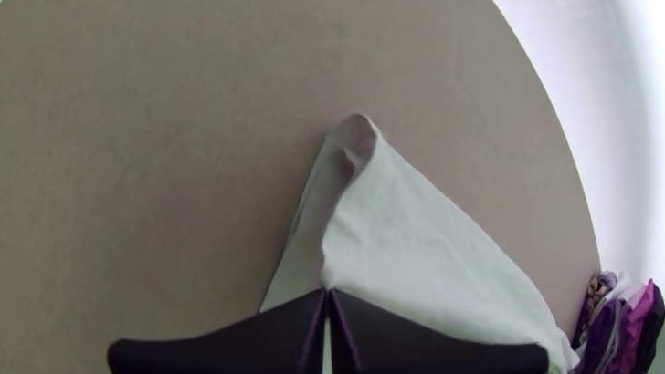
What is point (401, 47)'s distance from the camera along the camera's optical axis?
0.20m

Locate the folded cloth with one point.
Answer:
[422,256]

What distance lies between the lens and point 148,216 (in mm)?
129

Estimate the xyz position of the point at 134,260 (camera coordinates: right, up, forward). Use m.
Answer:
(-0.094, -0.033, 0.126)

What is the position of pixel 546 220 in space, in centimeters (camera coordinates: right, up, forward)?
(26.9, -3.5, 32.8)

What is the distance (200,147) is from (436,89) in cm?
16.7

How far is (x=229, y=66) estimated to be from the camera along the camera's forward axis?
146 millimetres

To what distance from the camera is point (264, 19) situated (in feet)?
0.50

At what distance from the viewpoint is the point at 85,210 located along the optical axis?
0.373 ft

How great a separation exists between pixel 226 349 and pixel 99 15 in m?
0.17

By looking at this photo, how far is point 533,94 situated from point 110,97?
39.1 cm

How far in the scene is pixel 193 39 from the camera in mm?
136

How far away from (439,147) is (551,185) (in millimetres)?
231

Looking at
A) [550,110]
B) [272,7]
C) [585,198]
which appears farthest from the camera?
[585,198]

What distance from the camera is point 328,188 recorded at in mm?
172

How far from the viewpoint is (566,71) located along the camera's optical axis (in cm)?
34.2

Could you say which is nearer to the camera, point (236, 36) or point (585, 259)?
point (236, 36)

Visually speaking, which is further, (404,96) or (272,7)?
(404,96)
